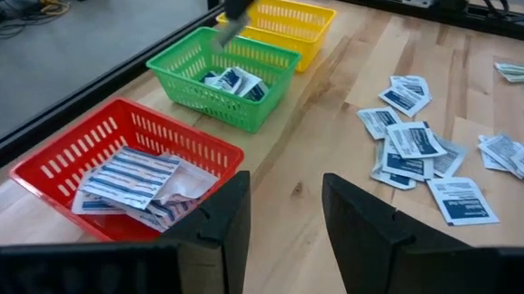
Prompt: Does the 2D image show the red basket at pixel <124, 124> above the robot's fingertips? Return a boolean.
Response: True.

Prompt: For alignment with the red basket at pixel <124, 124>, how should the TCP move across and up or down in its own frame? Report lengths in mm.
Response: Left: 152 millimetres / down: 39 millimetres.

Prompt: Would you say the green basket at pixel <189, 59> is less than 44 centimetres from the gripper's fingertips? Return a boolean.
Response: True

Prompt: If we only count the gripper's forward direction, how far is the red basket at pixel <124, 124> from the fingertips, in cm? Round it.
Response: 19 centimetres.

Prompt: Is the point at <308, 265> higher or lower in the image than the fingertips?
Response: Lower.

